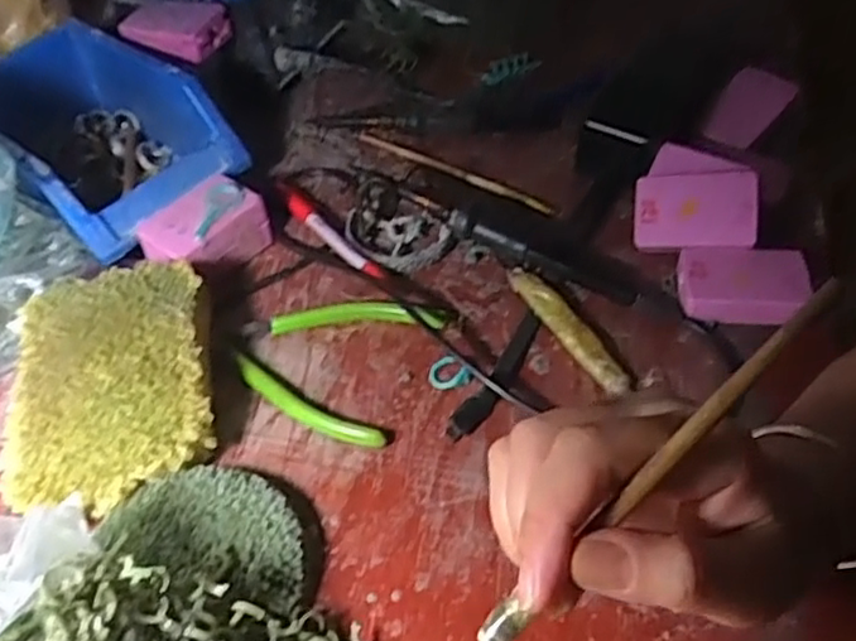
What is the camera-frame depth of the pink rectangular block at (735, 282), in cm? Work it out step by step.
Opposite edges: (677, 287), (812, 287)
Physical span across the line of sight ~ 7.8 cm
Span in the image = 812 - 677 = 135 px
Focal length ~ 800 px
Depth = focal length * physical span / span in the image = 800 * 7.8 / 135 = 46.2 cm
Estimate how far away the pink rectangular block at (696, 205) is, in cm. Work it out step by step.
Opposite edges: (633, 212), (758, 208)
Physical span across the line of sight ~ 7.5 cm
Span in the image = sqrt((758 - 633)**2 + (212 - 208)**2) = 125 px
Depth = focal length * physical span / span in the image = 800 * 7.5 / 125 = 48.0 cm
